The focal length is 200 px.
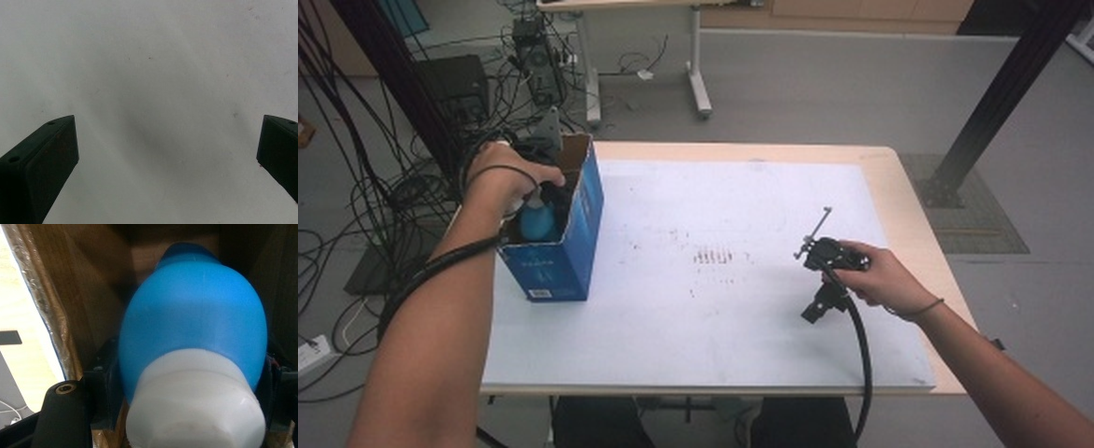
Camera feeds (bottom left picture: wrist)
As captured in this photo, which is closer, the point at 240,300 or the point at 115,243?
the point at 240,300

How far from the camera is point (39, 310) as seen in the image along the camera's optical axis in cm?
7.2

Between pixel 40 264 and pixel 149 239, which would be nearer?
pixel 40 264

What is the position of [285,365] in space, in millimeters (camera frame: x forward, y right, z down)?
(67, 48, 10)

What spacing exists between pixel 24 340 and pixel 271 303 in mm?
315

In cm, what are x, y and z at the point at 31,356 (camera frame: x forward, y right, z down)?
(31.1, -17.3, 3.0)

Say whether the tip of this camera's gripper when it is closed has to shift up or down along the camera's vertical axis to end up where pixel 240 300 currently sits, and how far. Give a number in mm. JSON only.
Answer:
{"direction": "up", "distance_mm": 20}

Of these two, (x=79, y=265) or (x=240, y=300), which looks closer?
(x=240, y=300)

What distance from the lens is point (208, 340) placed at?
2.64 inches

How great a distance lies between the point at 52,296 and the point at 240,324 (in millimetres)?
66

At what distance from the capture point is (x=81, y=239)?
0.332 ft

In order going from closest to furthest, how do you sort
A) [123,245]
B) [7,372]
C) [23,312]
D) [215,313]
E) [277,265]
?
1. [215,313]
2. [277,265]
3. [123,245]
4. [23,312]
5. [7,372]

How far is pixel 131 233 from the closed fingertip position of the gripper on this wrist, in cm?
15.1

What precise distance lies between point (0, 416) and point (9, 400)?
17.6 centimetres

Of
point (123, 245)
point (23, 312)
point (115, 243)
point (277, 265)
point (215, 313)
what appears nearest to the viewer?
point (215, 313)

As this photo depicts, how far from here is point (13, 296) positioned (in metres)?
0.271

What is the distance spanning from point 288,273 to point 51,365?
318 millimetres

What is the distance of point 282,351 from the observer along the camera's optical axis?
73mm

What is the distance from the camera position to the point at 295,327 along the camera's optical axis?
7.7 centimetres

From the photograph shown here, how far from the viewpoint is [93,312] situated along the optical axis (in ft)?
0.353

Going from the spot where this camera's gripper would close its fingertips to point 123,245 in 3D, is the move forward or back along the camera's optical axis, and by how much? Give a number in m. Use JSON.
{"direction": "forward", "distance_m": 0.071}

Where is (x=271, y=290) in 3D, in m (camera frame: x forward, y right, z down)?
(0.095, 0.060, -0.022)

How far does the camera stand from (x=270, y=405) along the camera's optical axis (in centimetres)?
7.0

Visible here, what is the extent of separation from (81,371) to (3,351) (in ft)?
1.011

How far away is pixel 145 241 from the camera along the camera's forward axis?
8.25 inches

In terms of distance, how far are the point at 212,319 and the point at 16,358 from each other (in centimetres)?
33.5

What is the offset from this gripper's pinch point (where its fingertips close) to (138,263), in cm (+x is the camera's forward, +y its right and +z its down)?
(10.7, -2.8, -8.5)
